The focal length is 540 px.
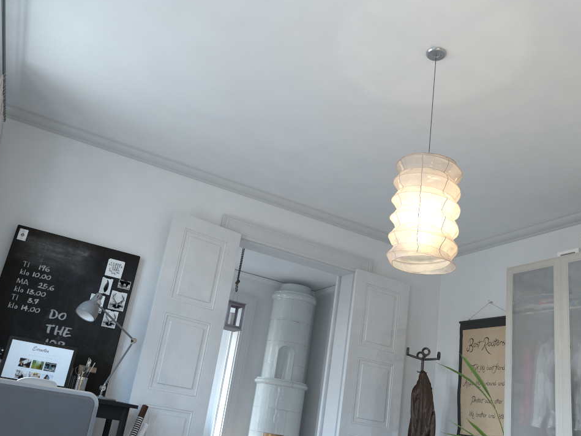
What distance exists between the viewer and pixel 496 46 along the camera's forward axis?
2.89 meters

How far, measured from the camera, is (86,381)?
389 centimetres

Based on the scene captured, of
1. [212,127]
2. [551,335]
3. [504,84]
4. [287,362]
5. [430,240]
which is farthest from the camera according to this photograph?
[287,362]

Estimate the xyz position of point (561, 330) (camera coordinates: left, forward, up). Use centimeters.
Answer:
(-183, 363, -76)

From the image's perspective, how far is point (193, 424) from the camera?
435 centimetres

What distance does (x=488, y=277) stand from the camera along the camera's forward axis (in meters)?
5.38

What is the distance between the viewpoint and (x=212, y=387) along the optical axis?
11.6m

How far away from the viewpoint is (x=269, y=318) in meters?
8.28

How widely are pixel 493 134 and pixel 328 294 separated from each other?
5.08 m

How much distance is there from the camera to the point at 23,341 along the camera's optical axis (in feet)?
12.1

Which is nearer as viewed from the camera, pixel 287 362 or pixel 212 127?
pixel 212 127

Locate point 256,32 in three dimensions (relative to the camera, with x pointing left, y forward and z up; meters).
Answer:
(0.19, 3.08, 1.04)

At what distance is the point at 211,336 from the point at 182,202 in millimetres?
1219

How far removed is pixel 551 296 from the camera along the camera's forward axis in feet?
21.3

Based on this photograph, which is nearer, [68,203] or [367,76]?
[367,76]

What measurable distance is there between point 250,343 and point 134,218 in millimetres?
3923

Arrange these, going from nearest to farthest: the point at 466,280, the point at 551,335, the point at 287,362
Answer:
the point at 466,280 < the point at 551,335 < the point at 287,362

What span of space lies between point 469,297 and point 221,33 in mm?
3776

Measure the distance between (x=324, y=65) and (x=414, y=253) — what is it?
4.55ft

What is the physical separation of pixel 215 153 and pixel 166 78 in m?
1.03

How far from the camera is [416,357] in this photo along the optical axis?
17.2 ft

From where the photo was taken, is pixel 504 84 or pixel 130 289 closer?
pixel 504 84

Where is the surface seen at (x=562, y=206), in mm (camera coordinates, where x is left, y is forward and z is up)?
(-2268, 4517, 99)
